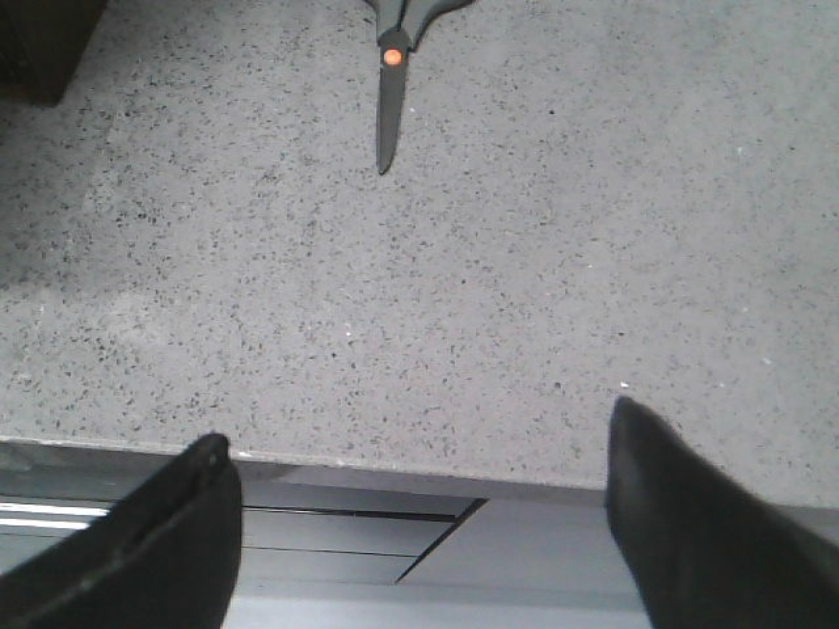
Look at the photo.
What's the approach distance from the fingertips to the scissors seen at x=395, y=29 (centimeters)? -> 32.1
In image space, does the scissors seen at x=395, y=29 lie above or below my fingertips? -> above
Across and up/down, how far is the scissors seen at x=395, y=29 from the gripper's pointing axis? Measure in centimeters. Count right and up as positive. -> [-1.8, 8.6]
